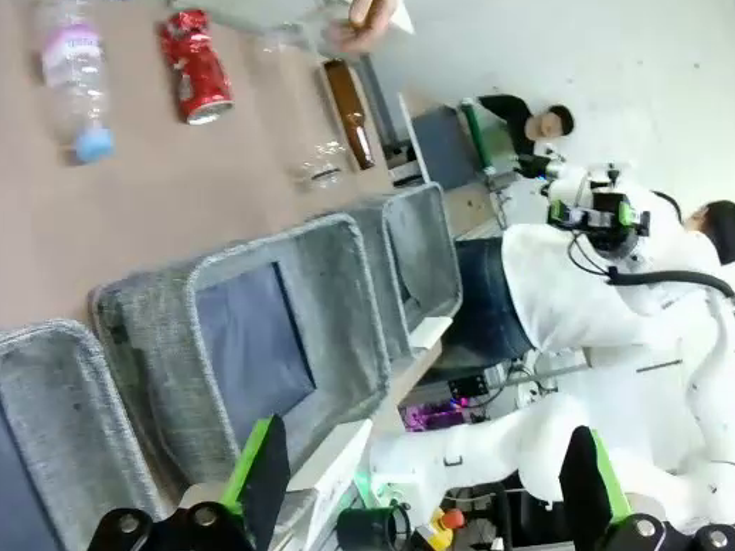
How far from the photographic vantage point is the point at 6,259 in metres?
0.313

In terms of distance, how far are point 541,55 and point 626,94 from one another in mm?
565

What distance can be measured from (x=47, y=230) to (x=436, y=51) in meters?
3.148

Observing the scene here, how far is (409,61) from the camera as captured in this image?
3173 mm

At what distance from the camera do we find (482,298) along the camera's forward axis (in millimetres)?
1221

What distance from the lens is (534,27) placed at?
9.195 feet

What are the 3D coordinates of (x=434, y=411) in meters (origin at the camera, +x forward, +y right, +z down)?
(2.183, 0.290, 0.594)

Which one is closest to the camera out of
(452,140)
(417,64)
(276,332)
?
(276,332)

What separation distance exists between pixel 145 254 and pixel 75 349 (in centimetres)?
19.0

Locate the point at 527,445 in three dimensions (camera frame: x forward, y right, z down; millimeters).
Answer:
(785, 262, 278)

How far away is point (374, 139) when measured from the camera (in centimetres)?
98.1

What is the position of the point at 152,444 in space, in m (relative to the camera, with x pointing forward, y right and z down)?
(0.382, -0.178, 0.135)

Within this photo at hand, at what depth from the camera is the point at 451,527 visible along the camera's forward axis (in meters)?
0.974

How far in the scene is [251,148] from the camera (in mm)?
623

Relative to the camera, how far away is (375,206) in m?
0.652

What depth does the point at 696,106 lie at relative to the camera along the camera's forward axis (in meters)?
2.511

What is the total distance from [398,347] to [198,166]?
345mm

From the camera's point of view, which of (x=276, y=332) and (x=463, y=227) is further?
(x=463, y=227)

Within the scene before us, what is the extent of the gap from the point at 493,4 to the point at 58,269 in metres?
3.187

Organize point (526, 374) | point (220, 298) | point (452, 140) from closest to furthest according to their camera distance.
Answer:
point (220, 298) < point (452, 140) < point (526, 374)

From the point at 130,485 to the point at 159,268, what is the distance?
224mm

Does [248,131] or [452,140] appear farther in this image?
[452,140]
